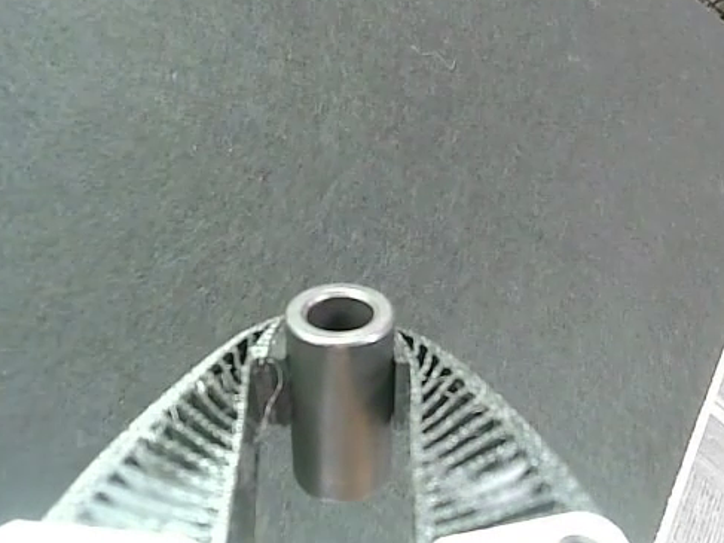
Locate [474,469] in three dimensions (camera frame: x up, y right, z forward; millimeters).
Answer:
(-27, 15, 95)

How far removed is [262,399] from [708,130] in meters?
0.286

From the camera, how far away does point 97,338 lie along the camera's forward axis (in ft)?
0.634

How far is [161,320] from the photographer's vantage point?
7.92 inches

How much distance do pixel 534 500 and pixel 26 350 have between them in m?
0.150

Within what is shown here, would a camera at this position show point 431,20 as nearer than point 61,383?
No

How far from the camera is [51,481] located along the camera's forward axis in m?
0.176

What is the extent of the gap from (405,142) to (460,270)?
5.5 centimetres

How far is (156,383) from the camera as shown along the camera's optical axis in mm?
194

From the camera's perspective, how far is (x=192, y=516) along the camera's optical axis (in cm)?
8.6

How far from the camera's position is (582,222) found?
0.894 feet

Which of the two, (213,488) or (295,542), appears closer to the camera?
(213,488)

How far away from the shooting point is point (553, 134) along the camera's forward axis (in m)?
0.287

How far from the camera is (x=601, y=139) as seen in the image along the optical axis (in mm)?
295

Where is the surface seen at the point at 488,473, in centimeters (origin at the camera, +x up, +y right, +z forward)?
(-2.7, 1.7, 9.4)

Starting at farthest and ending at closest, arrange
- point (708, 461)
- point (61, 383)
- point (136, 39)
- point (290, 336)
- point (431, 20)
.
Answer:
point (708, 461)
point (431, 20)
point (136, 39)
point (61, 383)
point (290, 336)

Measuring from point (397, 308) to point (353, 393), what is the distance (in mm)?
109
